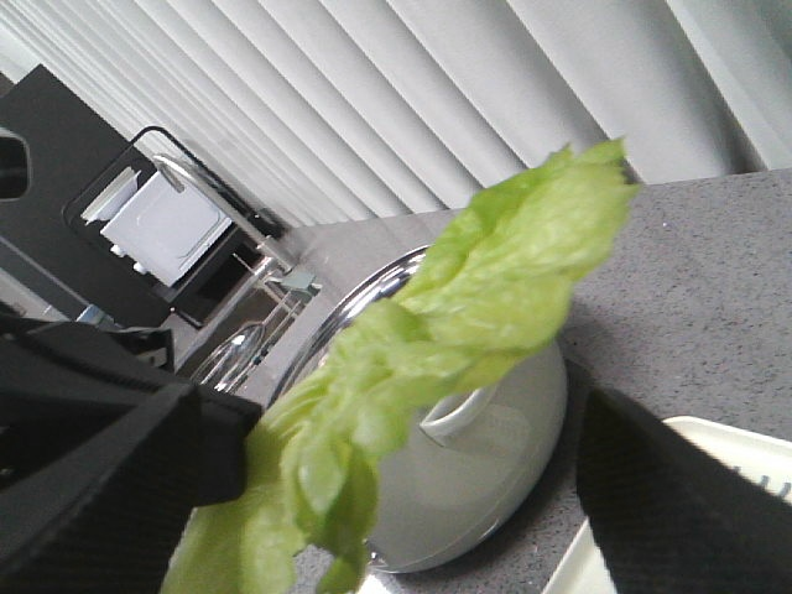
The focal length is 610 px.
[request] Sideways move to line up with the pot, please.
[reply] To line the gripper up with the pot, it needs to move 5.6 cm to the right.
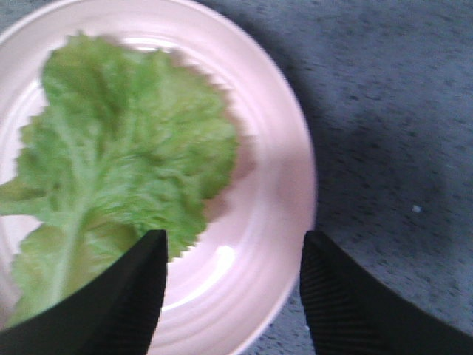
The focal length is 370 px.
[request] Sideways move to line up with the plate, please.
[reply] To line the gripper up with the plate, it needs to move 0.8 cm to the left.
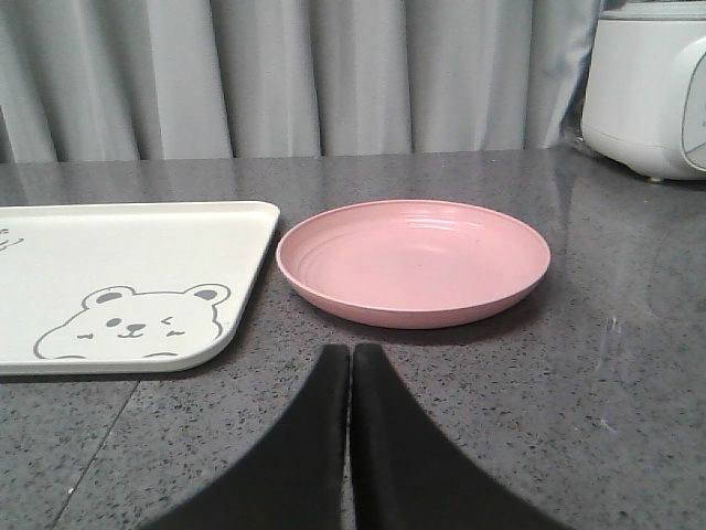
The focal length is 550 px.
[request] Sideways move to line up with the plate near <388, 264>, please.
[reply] To line the gripper up with the plate near <388, 264>, it needs to move 3.2 cm to the right.
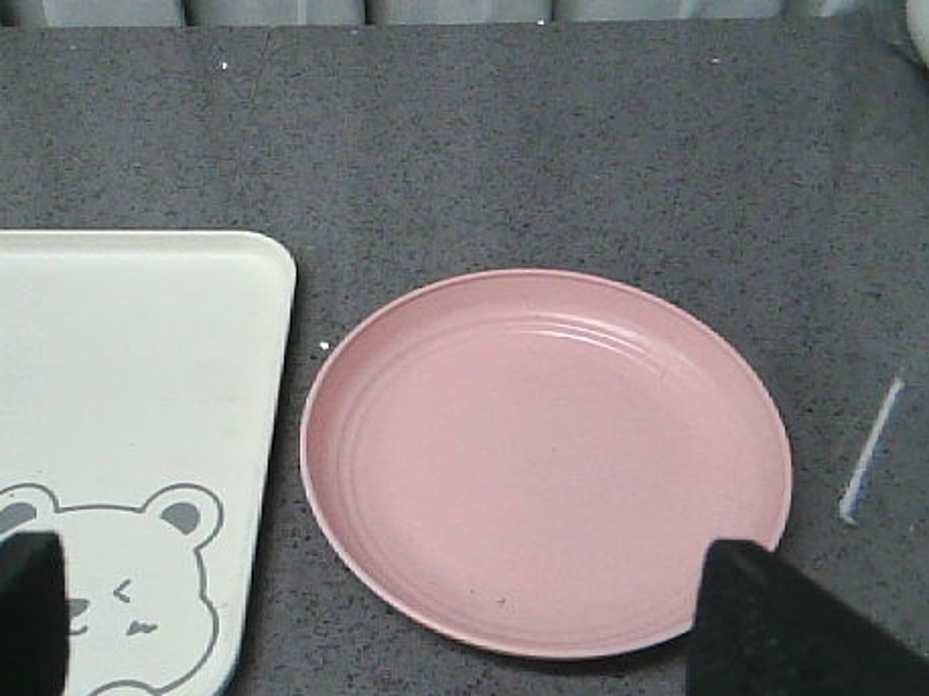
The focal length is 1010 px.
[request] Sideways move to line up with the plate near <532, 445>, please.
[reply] To line the gripper up with the plate near <532, 445>, it needs to move 6.6 cm to the right.
